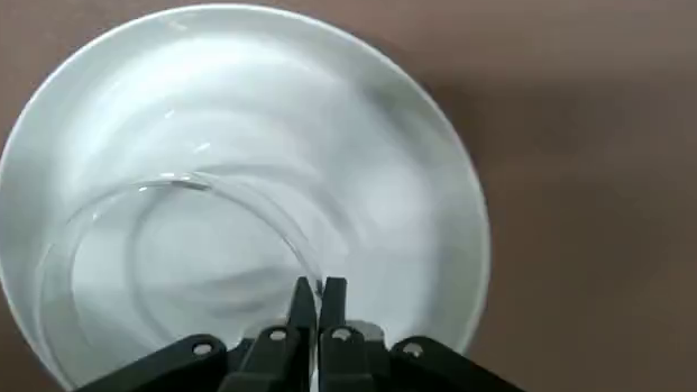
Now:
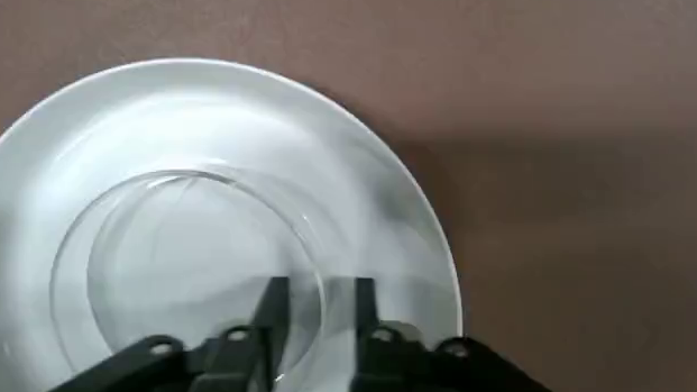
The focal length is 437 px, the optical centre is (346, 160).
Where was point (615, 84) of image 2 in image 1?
[626, 20]
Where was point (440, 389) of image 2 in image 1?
on the gripper
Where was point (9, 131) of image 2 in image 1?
[49, 77]
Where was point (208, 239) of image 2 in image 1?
[241, 175]
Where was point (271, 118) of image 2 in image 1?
[299, 58]
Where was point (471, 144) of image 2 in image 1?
[488, 80]
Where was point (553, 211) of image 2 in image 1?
[562, 142]
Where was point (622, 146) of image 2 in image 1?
[628, 79]
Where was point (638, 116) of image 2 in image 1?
[645, 50]
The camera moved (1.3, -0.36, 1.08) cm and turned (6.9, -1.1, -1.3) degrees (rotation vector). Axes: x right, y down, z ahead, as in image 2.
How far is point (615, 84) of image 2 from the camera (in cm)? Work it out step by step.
Match in image 1: (626, 20)
Lens distortion: small
Without the rotation = (626, 20) rotated by (-6.9, 1.1, 1.3) degrees = (632, 81)
Shift in x = 632 - 615 = 17 px
Pixels from centre = 632 - 346 = 286 px
Depth = (focal length * move right - pixels from centre * move ahead) / shift = (437 * 1.3 - 286 * 1.08) / 17 = (568.1 - 308.88) / 17 = 259.22 / 17 = 15.2 cm
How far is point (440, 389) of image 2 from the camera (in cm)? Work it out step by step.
Match in image 1: it moves with the camera, so can't triangulate
Depth ~ 9.8 cm
